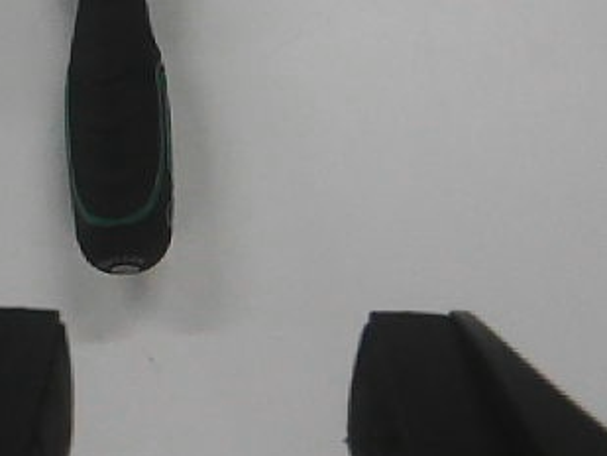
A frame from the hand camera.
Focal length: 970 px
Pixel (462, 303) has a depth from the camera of 29.0 cm.
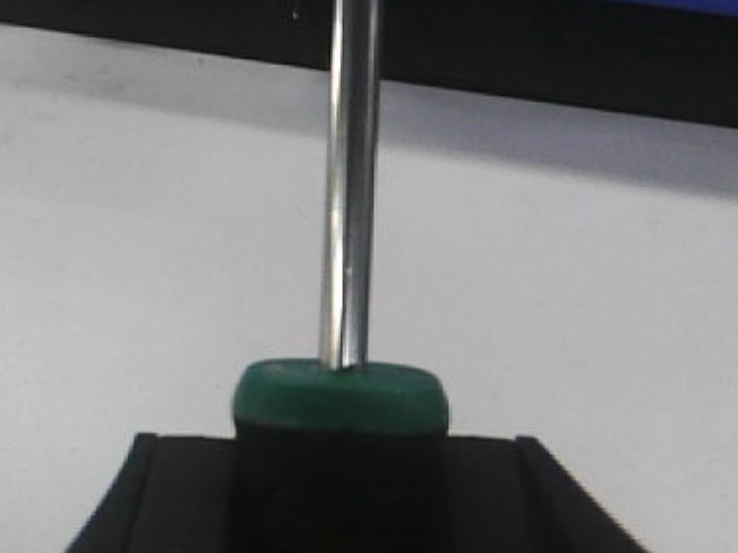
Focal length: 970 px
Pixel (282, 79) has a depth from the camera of 64.4 cm.
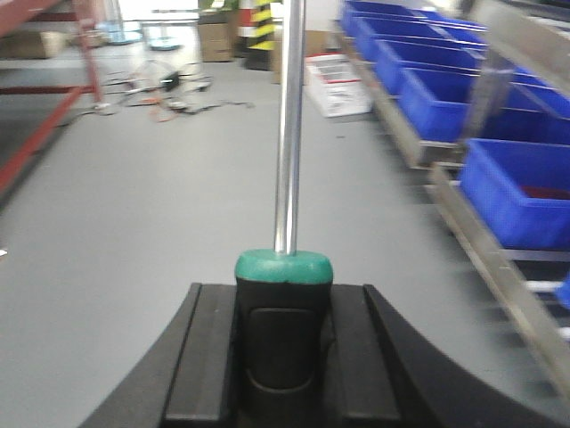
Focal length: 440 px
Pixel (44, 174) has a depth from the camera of 217.4 cm.
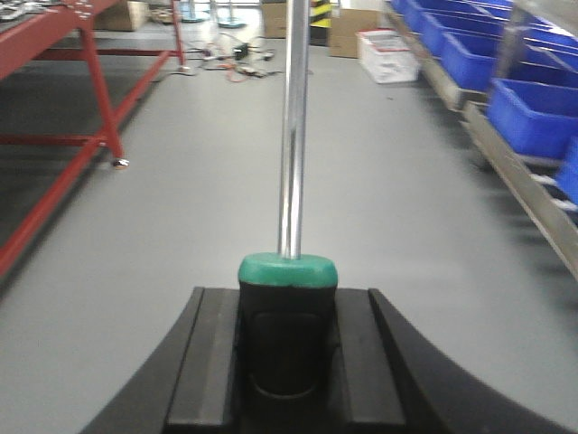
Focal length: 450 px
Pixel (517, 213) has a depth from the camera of 197.5 cm.
